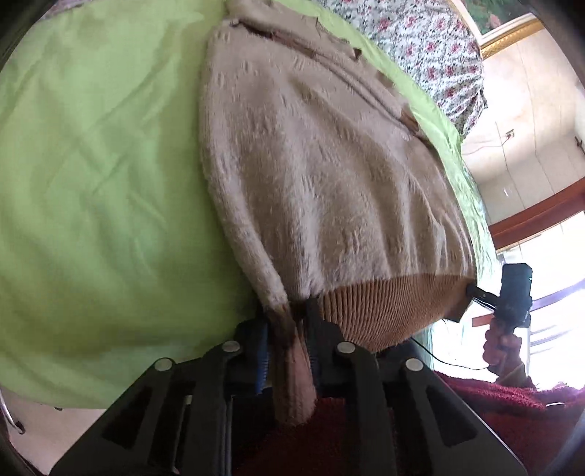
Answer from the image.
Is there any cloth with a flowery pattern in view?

Yes, there is a flowery cloth near the top of the photo.

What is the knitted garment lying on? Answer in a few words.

A light green cloth

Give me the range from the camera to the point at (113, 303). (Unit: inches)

3.5

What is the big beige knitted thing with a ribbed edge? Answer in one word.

Sweater

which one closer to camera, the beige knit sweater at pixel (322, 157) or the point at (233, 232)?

point at (233, 232)

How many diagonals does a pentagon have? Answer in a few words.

Five diagonals

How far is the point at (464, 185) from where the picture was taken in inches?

21.0

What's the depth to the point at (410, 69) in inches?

21.5

